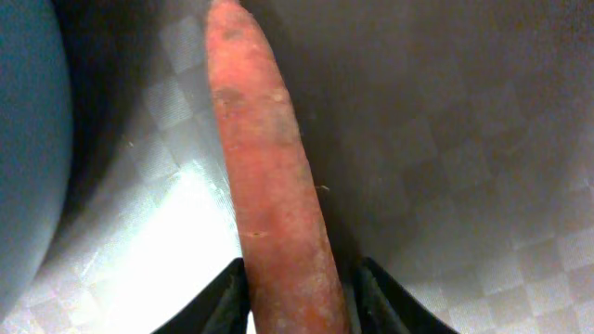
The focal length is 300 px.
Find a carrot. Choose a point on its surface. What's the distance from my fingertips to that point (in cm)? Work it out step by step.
Where the fingertips would meet: pixel (296, 274), depth: about 9.5 cm
Carrot: pixel (295, 290), depth: about 7.7 cm
Ahead = object depth - fingertip depth = 7.7 - 9.5 = -1.8 cm
Right of the fingertips: about 0.0 cm
Down from the fingertips: about -0.2 cm
Distance = sqrt(ahead^2 + right^2 + down^2) = sqrt((-1.8)^2 + 0.0^2 + (-0.2)^2) = 1.8 cm
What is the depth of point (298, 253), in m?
0.08
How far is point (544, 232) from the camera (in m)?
0.09
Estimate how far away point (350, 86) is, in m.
0.09
